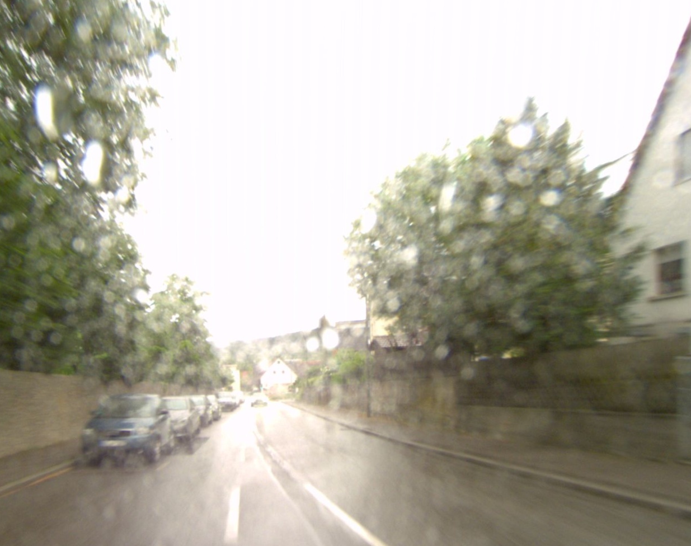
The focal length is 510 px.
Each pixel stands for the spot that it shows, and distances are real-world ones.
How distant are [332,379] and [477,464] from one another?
3114 cm

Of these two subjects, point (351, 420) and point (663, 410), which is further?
point (351, 420)

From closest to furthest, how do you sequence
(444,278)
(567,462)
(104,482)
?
(104,482), (567,462), (444,278)

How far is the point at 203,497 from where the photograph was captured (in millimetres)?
7182

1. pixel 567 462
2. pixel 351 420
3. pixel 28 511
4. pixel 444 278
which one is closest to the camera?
pixel 28 511

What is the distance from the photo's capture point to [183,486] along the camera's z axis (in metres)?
8.02

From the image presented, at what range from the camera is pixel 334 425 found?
77.2 ft

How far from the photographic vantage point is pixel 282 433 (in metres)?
19.0

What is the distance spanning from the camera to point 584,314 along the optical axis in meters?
12.4

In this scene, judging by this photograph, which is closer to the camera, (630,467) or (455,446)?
(630,467)

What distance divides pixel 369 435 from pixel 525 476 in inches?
347

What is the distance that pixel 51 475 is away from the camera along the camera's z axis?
8.46m

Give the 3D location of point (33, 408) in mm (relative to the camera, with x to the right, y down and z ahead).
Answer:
(-8601, 3541, 12379)

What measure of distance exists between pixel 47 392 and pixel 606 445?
14.1 m

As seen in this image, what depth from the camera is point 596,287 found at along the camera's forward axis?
479 inches

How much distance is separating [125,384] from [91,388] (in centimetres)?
504

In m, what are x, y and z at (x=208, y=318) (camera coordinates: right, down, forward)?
(-11.89, 3.75, 42.89)

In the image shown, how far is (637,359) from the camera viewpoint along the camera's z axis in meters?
10.1

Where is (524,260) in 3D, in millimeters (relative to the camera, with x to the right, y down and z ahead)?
(3833, -137, 12648)

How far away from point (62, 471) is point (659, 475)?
1075 cm

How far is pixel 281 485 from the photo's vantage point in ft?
27.1

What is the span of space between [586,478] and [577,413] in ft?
9.30
